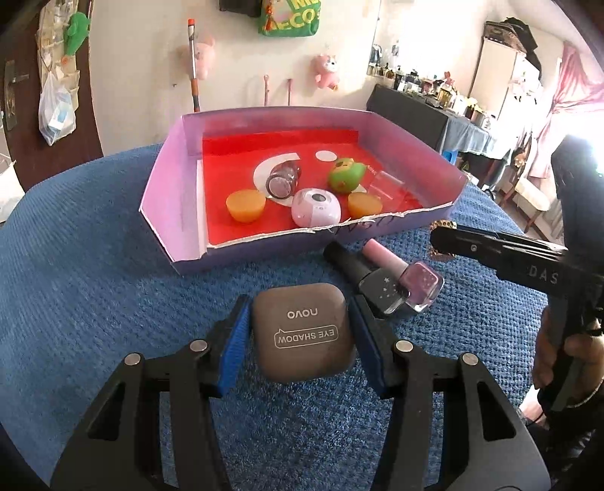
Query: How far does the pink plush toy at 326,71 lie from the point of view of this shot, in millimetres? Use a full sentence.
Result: The distance from the camera to the pink plush toy at 326,71 is 1099 millimetres.
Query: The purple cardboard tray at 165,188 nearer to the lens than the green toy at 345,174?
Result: Yes
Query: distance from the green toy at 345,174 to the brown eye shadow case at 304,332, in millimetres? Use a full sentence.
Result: The estimated distance from the brown eye shadow case at 304,332 to the green toy at 345,174 is 197 millimetres.
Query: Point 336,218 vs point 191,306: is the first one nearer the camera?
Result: No
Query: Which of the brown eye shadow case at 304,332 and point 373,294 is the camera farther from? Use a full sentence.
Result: Of the two, the brown eye shadow case at 304,332 and point 373,294, the farther is point 373,294.
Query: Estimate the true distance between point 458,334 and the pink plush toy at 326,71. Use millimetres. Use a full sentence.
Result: Measured in 3D, the distance from point 458,334 to the pink plush toy at 326,71 is 1435 millimetres.
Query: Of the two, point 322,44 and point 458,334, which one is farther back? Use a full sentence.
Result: Of point 322,44 and point 458,334, the one with the larger depth is point 322,44.
